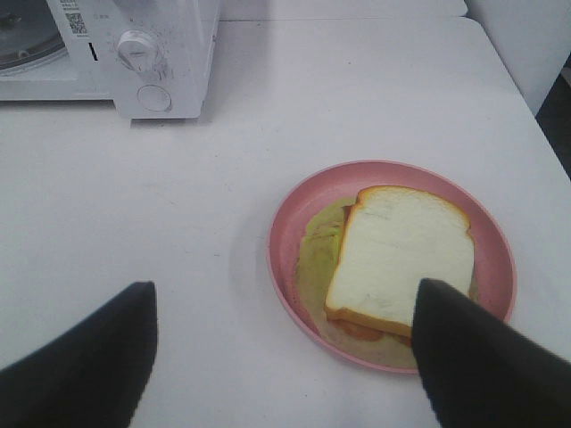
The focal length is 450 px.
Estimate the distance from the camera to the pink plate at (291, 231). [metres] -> 0.417
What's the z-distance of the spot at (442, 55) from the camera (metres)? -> 0.622
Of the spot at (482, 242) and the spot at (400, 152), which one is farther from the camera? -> spot at (400, 152)
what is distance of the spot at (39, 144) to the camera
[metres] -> 0.512
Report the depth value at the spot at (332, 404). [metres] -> 0.333
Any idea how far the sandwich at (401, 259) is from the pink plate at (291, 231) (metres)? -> 0.108
